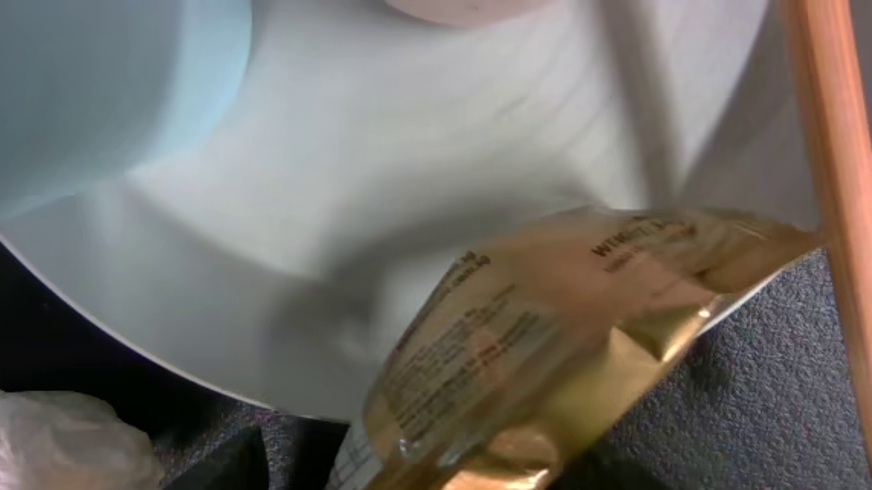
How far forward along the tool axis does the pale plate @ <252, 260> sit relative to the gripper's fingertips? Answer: Approximately 3.6 centimetres.
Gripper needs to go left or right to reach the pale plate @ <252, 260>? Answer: It's left for the pale plate @ <252, 260>.
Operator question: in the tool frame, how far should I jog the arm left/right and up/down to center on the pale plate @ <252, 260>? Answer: It's 3.8 centimetres to the left and 2.4 centimetres up in the gripper's frame.
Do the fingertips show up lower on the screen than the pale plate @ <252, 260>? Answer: Yes.
